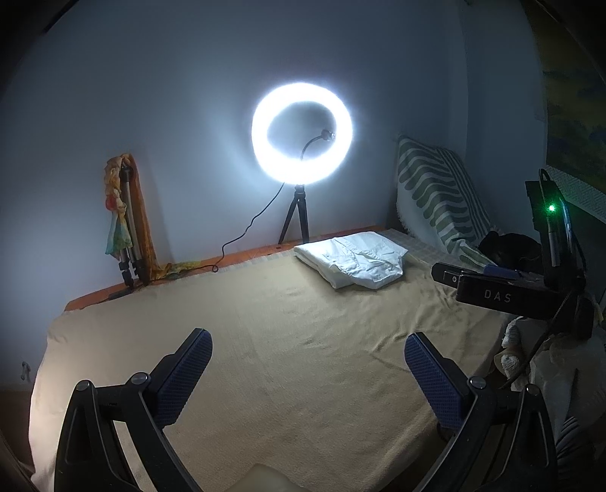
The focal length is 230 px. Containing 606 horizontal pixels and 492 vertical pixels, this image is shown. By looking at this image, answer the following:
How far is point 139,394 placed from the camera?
51mm

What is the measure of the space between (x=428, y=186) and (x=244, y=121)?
711mm

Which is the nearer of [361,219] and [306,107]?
[306,107]

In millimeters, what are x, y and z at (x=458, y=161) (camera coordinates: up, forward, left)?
(549, 1001, -843)

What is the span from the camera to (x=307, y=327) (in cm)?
40.1

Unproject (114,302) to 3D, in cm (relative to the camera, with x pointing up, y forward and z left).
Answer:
(-10.3, 41.6, 47.0)

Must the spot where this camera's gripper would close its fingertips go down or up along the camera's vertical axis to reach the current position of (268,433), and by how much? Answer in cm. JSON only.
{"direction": "down", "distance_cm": 17.7}

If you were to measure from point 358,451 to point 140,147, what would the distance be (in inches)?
28.58

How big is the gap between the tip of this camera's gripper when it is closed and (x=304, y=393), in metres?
0.212

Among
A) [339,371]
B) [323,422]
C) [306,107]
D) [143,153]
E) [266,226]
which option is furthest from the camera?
[266,226]

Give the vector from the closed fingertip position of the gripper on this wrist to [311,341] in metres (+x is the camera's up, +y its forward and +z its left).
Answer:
(-0.100, 0.240, -0.009)

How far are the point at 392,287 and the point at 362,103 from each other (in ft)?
2.146

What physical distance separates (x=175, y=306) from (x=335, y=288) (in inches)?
14.07

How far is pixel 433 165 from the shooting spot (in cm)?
84.1

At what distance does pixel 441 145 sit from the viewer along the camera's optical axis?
1023 mm

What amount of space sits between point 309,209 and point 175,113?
1.706ft

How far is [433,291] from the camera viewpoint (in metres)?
0.505

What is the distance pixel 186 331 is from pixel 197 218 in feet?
1.092

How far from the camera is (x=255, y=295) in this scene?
0.480 meters

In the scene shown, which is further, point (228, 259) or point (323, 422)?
point (228, 259)

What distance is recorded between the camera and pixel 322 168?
0.611 metres

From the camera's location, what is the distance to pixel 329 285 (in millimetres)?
525

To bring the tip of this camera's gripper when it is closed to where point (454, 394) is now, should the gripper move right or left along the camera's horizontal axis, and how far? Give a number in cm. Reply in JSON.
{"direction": "right", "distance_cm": 5.0}

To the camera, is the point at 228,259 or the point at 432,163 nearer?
the point at 228,259

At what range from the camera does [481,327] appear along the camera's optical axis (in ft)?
1.259

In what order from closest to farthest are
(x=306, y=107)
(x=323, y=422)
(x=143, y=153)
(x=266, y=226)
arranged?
(x=323, y=422), (x=143, y=153), (x=306, y=107), (x=266, y=226)

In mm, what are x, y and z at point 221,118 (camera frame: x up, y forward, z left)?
(372, 493, 223)
